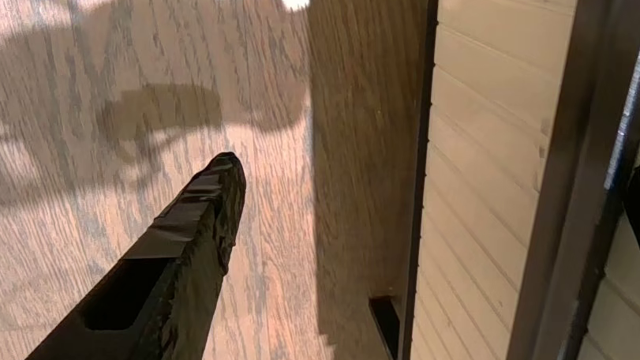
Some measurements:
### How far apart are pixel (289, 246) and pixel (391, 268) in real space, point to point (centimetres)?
9.9 cm.

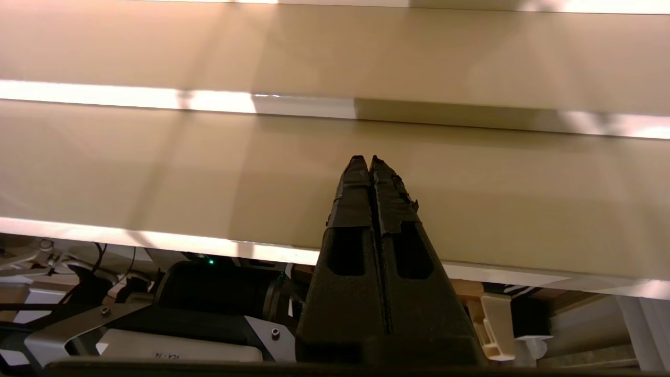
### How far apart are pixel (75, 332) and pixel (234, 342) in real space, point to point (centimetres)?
22.9 cm.

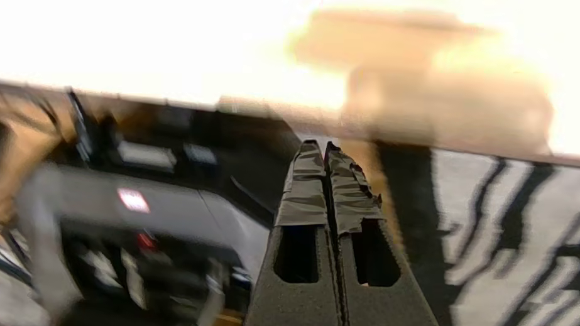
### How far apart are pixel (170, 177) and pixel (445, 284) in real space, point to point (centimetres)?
64.7 cm.

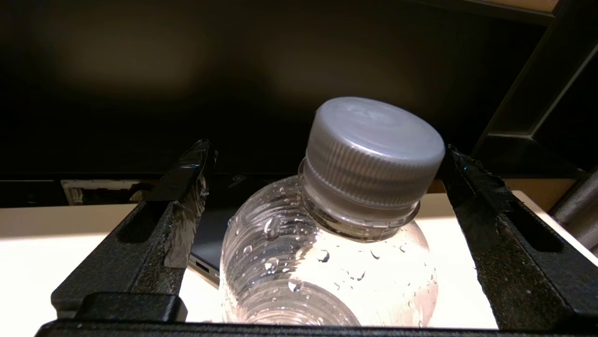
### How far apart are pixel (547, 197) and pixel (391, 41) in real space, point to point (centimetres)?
54.8 cm.

